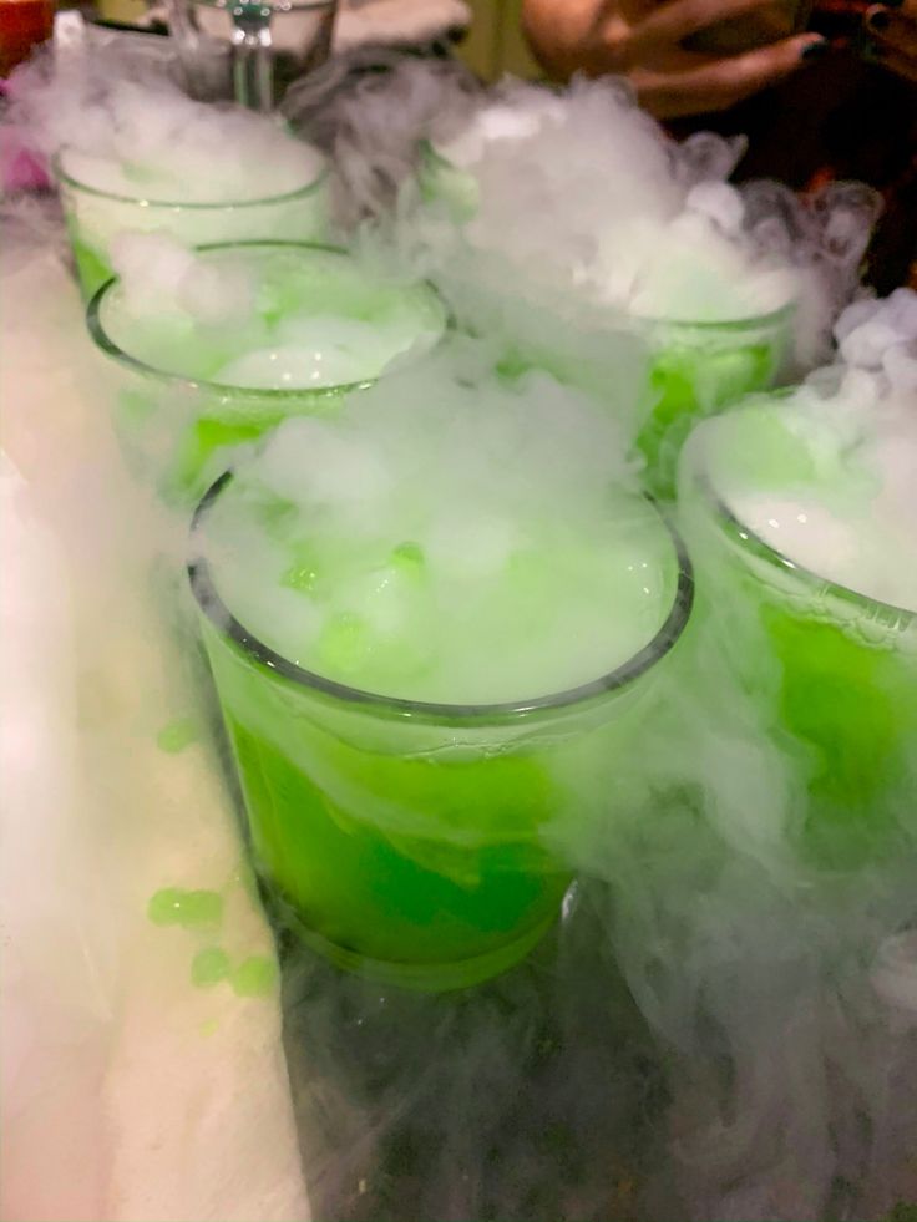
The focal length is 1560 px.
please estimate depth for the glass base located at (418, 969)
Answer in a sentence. The glass base located at (418, 969) lies at roughly 0.300 m from the camera.
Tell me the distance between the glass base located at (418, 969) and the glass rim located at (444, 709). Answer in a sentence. The 3D distance between the glass base located at (418, 969) and the glass rim located at (444, 709) comes to 0.074 m.
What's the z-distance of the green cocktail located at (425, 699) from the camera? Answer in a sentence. Seen from the camera, the green cocktail located at (425, 699) lies at a depth of 0.259 m.
